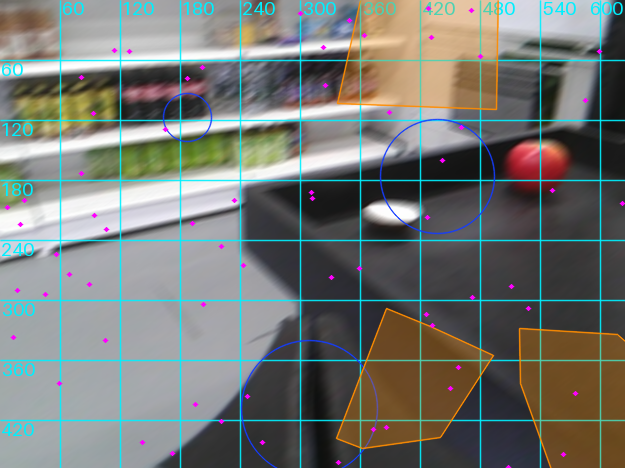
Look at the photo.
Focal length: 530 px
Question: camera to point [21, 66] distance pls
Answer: Approx. 6.7 ft

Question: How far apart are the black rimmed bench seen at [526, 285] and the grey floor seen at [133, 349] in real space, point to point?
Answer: Approx. 4.4 ft

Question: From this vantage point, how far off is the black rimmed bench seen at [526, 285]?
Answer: Approx. 2.1 ft

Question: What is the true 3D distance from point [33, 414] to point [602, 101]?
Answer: Approx. 5.1 ft

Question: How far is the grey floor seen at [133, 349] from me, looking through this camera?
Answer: Approx. 5.4 ft

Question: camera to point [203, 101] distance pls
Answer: Approx. 8.2 ft

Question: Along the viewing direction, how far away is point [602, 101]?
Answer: Approx. 3.4 ft

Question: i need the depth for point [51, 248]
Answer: Approx. 7.3 ft

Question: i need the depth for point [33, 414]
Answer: Approx. 4.6 ft

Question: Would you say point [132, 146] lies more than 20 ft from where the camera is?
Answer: No

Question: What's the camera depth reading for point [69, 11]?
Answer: Approx. 7.6 ft

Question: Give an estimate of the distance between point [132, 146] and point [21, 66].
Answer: Approx. 1.9 ft

